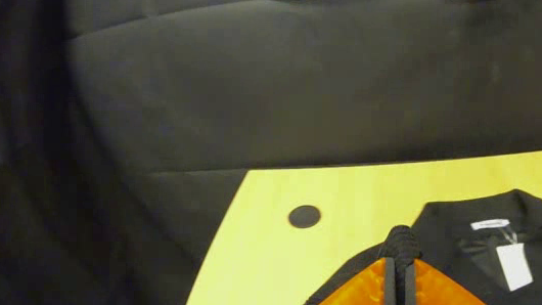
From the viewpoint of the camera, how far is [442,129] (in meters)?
0.521

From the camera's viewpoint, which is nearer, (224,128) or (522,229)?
(522,229)

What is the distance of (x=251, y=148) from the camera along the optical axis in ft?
2.119

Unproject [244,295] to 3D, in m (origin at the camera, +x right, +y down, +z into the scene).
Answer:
(-0.048, 0.194, 0.367)

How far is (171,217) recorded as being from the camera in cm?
80.9

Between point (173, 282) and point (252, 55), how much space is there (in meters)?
0.715

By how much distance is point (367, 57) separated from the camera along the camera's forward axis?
1.619ft

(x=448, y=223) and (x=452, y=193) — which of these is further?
(x=452, y=193)

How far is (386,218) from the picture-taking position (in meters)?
0.429

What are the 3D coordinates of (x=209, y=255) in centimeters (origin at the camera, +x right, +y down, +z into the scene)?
(-10.0, 16.3, 44.4)

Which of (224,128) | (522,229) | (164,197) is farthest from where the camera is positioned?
(164,197)

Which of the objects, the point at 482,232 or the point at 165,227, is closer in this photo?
the point at 482,232

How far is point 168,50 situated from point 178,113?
0.458 feet

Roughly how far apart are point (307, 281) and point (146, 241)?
58.9cm

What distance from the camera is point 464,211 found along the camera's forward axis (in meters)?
0.378

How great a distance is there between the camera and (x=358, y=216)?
0.450 metres

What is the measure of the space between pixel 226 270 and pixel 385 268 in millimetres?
330

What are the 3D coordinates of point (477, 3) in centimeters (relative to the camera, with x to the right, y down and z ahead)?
(30.3, -27.0, 37.9)

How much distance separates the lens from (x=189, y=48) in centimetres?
57.7

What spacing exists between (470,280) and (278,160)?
0.436 meters

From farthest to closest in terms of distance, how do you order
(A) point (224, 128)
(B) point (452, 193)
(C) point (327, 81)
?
(A) point (224, 128) > (C) point (327, 81) > (B) point (452, 193)

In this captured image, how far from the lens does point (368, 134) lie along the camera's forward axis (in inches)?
22.34

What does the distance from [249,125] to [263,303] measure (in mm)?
373
